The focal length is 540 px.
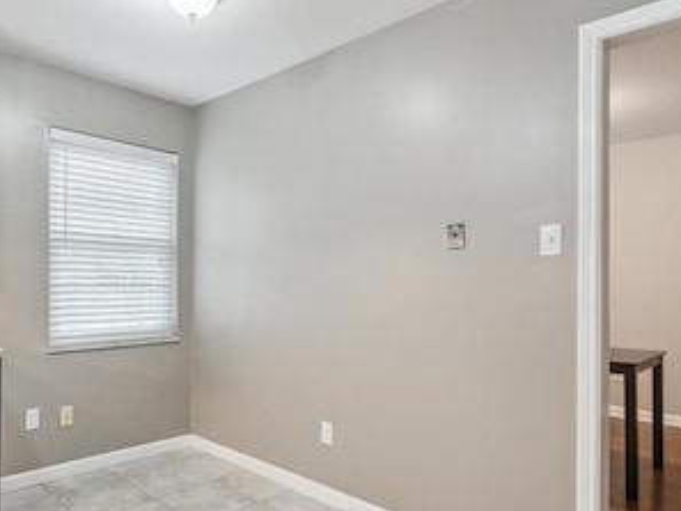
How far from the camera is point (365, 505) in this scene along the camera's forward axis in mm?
2885

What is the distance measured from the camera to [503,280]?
2.46m

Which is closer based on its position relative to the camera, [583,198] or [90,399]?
[583,198]

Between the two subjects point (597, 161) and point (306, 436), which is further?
point (306, 436)

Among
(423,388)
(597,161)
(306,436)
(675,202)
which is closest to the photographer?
(597,161)

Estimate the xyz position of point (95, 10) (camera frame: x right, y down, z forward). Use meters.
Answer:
(-1.21, -1.19, 2.50)

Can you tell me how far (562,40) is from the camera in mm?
2335

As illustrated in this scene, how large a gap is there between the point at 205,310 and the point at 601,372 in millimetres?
2560

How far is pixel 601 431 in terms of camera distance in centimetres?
219

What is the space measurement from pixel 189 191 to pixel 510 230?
2.41 meters

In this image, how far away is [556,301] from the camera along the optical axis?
7.60ft

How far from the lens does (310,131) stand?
3228mm

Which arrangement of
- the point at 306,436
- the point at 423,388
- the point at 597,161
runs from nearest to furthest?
the point at 597,161
the point at 423,388
the point at 306,436

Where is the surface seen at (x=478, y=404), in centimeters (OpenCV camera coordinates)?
(57, 66, 252)

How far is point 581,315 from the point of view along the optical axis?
2.23 metres

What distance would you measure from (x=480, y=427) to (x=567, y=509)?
43 cm

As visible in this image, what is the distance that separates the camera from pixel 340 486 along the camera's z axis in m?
3.01

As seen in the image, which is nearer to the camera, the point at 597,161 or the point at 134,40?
the point at 597,161

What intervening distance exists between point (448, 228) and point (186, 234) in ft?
6.87

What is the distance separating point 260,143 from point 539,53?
1743mm

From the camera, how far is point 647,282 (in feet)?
18.3

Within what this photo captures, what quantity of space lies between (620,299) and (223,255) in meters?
4.00

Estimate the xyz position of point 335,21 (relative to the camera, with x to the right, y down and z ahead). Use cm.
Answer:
(-6, -118, 281)
